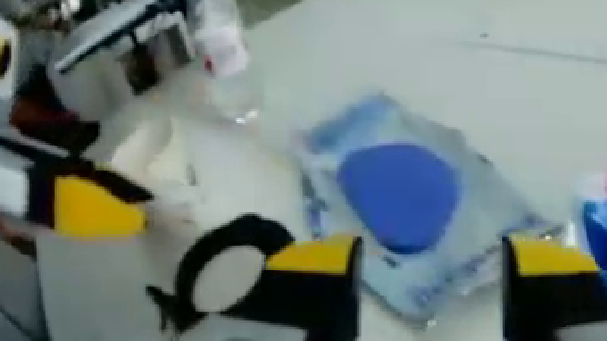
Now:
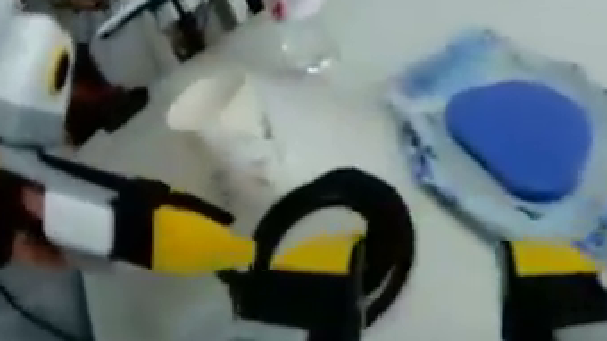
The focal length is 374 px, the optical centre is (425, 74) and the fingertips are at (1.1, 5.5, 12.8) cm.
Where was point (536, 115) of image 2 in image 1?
[413, 176]
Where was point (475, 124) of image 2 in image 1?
[362, 181]
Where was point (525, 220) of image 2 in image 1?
[386, 268]
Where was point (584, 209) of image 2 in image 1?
[437, 262]
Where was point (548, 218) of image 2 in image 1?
[405, 268]
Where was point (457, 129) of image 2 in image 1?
[347, 185]
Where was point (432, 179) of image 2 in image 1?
[321, 228]
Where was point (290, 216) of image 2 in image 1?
[208, 252]
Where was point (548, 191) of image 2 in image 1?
[409, 245]
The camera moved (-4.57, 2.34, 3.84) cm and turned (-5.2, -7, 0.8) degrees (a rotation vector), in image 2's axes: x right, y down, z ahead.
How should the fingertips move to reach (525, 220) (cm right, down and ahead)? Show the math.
Same point in image 1: (386, 268)
Lens distortion: too large to triangulate
Depth by eye ≈ 17.0 cm
Right of the camera ≈ 4.9 cm
Down from the camera ≈ 7.2 cm
From the fingertips = (right, down, depth) − fingertips = (4.9, 7.2, 17.0) − (1.1, 5.5, 12.8) = (3.8, 1.7, 4.2) cm
Is that point where the fingertips would close? no
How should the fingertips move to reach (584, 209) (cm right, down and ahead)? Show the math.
Same point in image 1: (437, 262)
Lens distortion: too large to triangulate
Depth by eye ≈ 16.5 cm
Right of the camera ≈ 7.9 cm
Down from the camera ≈ 6.7 cm
From the fingertips = (right, down, depth) − fingertips = (7.9, 6.7, 16.5) − (1.1, 5.5, 12.8) = (6.8, 1.2, 3.7) cm
Is that point where the fingertips would close? no
